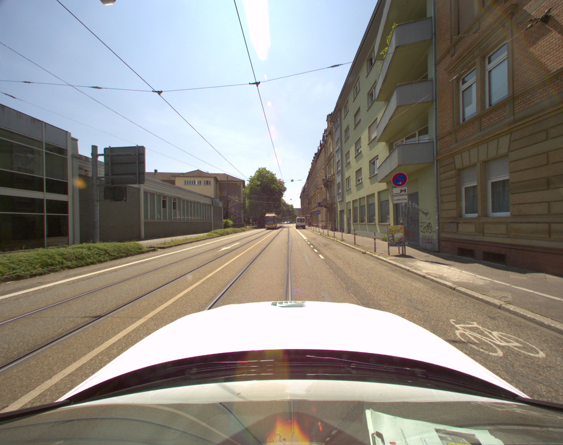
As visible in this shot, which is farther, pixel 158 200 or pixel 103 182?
pixel 158 200

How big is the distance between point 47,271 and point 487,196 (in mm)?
15117

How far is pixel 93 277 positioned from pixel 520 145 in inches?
512

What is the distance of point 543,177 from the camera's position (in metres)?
5.50

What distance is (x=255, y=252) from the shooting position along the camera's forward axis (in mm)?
11021

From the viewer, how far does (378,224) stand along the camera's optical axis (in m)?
15.7

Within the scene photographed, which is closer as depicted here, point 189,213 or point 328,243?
point 328,243

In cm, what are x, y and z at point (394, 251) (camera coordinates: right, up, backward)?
(511, -142, -991)

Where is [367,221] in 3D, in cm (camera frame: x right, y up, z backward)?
(713, -3, -1837)

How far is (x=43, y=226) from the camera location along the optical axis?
11743 millimetres

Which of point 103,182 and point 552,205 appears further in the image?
point 103,182

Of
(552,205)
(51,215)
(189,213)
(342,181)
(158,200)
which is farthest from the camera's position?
(189,213)

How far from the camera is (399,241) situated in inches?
518

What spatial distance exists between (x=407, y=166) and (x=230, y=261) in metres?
9.21

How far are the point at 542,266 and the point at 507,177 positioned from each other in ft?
8.78

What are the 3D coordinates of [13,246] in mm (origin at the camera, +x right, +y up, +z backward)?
(-14614, -1321, -11323)

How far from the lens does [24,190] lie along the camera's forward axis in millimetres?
12590

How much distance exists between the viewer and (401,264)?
722 cm

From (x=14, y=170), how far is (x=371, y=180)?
2328 cm

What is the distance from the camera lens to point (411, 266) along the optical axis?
22.8 ft

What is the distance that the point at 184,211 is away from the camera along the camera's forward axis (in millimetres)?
27195

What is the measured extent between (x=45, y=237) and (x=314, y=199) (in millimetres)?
43852

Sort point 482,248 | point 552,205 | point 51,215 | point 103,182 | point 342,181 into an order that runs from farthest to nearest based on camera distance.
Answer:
point 342,181, point 103,182, point 51,215, point 482,248, point 552,205
